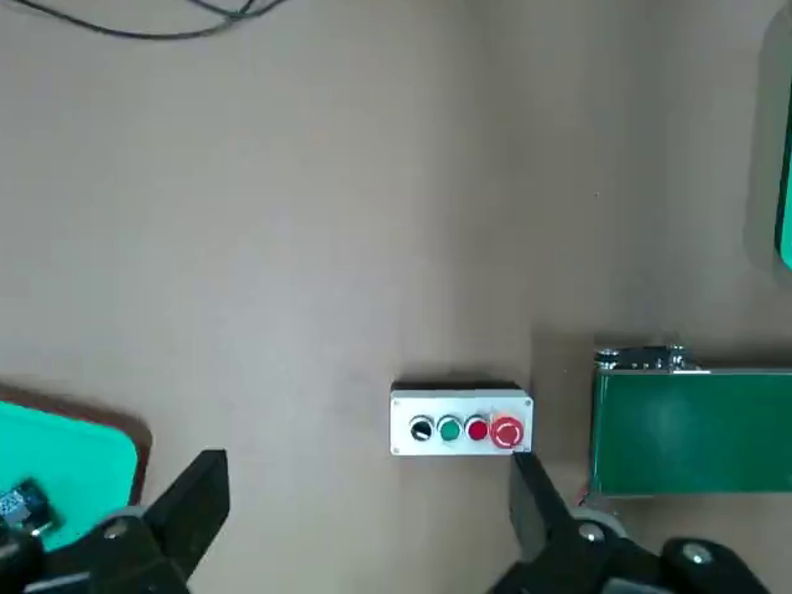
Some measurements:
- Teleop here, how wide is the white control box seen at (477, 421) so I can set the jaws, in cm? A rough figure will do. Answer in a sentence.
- The breadth of the white control box seen at (477, 421) is about 8 centimetres.
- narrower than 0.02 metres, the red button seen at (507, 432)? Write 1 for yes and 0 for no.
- 0
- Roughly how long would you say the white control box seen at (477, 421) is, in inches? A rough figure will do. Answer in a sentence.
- In real life, the white control box seen at (477, 421) is about 7 inches long.
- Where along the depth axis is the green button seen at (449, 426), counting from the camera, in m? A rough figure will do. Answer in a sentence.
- From the lens, the green button seen at (449, 426) is about 0.56 metres away.
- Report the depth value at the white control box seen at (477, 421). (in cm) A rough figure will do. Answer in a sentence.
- The distance between the lens and the white control box seen at (477, 421) is 56 centimetres.
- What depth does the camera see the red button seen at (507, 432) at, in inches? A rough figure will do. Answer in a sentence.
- The red button seen at (507, 432) lies at roughly 22 inches from the camera.
